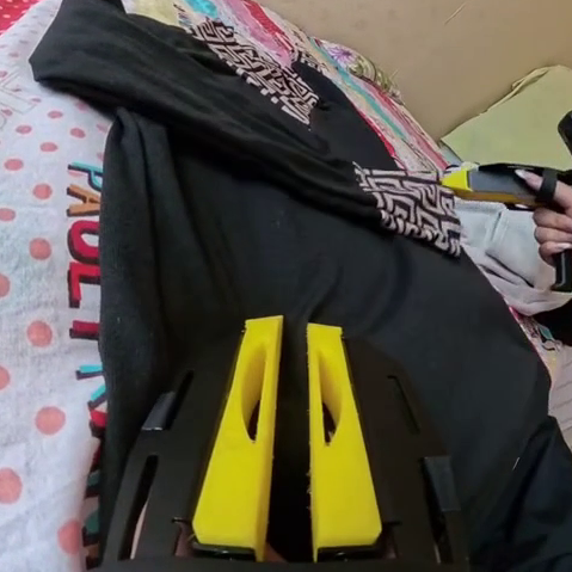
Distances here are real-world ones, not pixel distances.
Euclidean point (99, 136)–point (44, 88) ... 0.056 m
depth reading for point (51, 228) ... 0.104 m
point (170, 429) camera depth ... 0.078 m
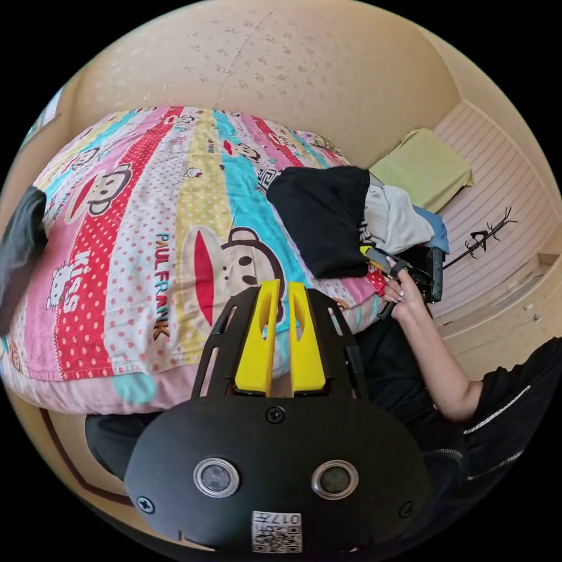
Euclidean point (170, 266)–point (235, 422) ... 0.235 m
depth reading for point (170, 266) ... 0.209 m
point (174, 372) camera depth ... 0.167 m
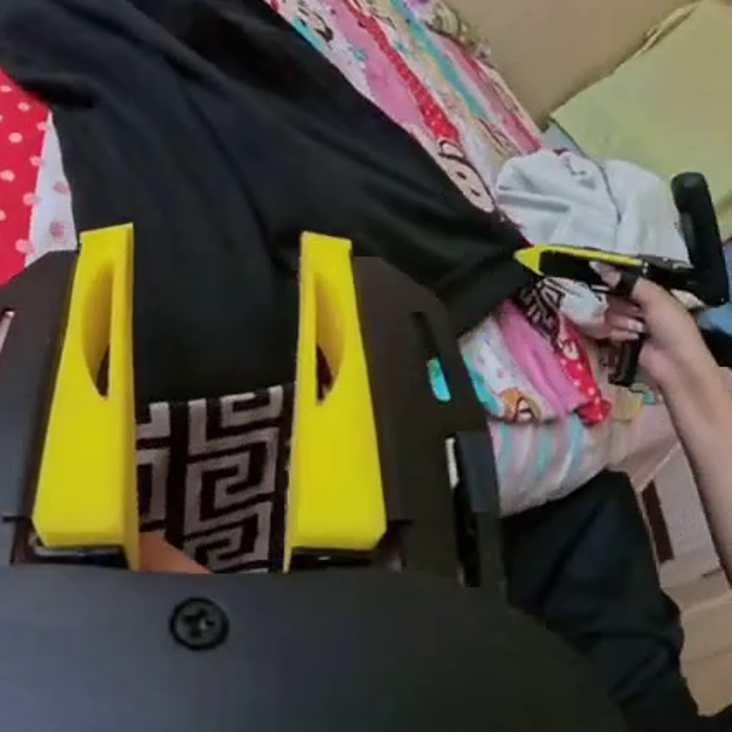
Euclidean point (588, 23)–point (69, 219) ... 2.262 m
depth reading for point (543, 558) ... 0.575 m
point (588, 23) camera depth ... 1.659 m
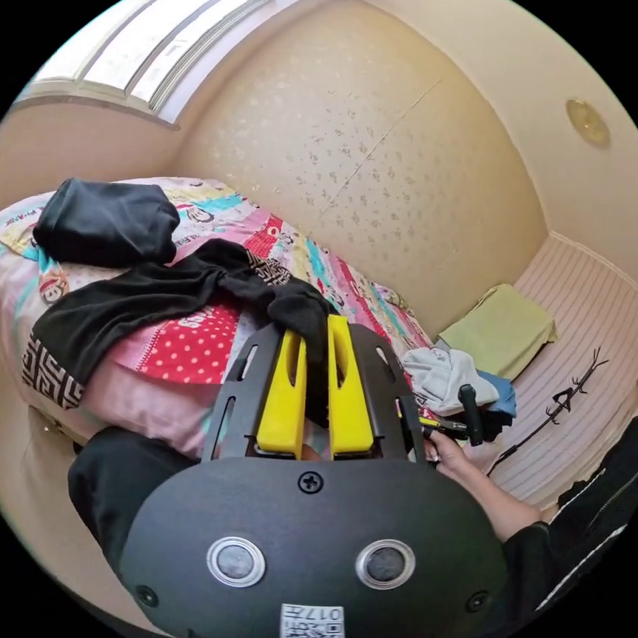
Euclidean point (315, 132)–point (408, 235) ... 1.091 m
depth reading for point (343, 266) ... 1.531 m
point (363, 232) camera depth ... 1.558 m
